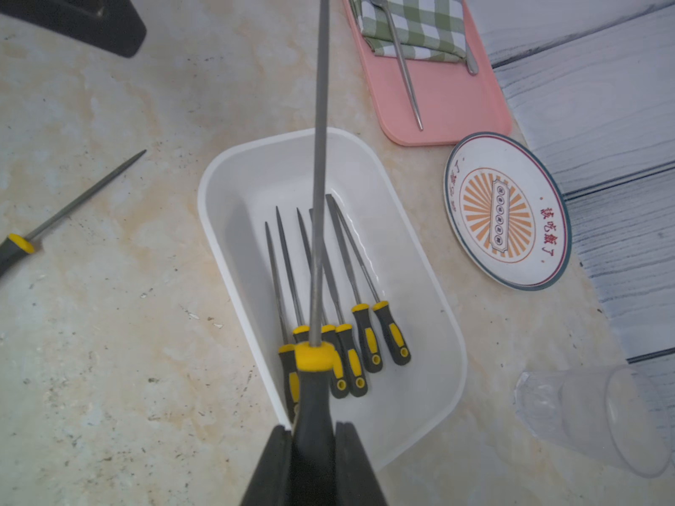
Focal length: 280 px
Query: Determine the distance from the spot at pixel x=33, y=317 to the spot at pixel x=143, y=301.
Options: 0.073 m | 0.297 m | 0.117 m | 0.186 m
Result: 0.073 m
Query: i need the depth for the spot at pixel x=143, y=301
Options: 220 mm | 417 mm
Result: 220 mm
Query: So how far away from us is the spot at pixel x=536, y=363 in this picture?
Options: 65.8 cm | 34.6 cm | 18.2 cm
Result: 34.6 cm
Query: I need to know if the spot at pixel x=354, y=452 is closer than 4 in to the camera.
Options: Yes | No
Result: Yes
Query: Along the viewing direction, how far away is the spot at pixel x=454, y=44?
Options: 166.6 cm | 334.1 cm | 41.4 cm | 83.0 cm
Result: 41.4 cm
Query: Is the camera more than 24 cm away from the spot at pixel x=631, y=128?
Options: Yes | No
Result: Yes
